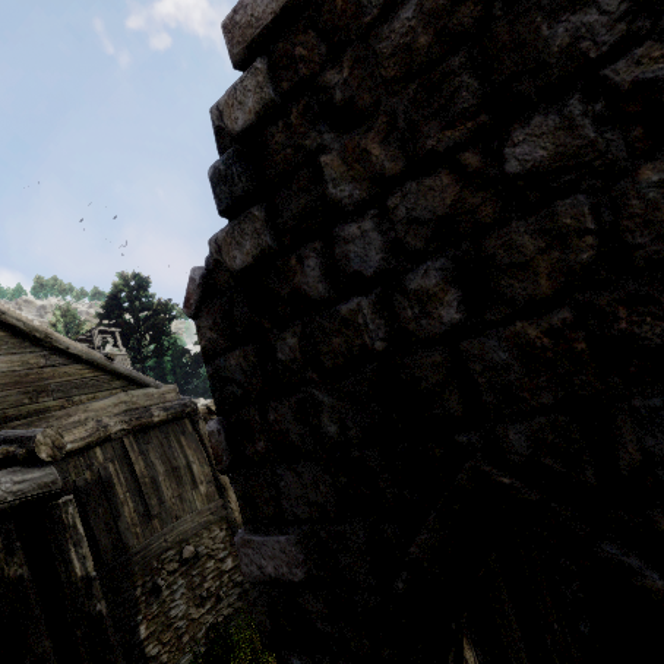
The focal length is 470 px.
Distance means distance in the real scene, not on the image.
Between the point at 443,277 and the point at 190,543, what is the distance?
9.29 m

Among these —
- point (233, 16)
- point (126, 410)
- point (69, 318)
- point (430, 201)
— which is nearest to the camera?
point (430, 201)

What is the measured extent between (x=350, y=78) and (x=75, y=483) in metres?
8.09

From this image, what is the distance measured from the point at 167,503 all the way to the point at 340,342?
8.24 meters

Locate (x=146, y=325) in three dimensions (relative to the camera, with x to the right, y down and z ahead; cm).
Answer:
(-1949, -56, 4793)

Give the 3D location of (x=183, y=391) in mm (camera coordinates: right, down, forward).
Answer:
(-17276, 6976, 52735)

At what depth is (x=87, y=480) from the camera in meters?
8.04

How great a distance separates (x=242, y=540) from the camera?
3.29 meters

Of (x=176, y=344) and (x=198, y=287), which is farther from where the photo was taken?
(x=176, y=344)

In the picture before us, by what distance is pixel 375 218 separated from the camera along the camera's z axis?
255cm

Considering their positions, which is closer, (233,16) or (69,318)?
(233,16)

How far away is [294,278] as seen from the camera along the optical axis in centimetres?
292

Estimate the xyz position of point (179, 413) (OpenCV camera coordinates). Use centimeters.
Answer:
(-350, 187, 1034)

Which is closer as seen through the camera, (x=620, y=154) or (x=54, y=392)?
(x=620, y=154)

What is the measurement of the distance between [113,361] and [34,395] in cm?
174

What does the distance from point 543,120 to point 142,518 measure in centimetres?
927

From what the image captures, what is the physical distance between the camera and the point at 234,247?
10.4 ft

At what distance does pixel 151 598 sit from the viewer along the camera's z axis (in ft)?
27.3

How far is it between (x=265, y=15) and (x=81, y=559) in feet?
19.7

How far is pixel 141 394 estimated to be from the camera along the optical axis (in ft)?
32.1

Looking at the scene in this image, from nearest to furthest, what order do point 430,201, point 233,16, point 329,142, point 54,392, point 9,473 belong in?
point 430,201 < point 329,142 < point 233,16 < point 9,473 < point 54,392

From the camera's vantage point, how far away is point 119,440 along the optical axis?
8.89 m

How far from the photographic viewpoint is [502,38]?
2.13 metres
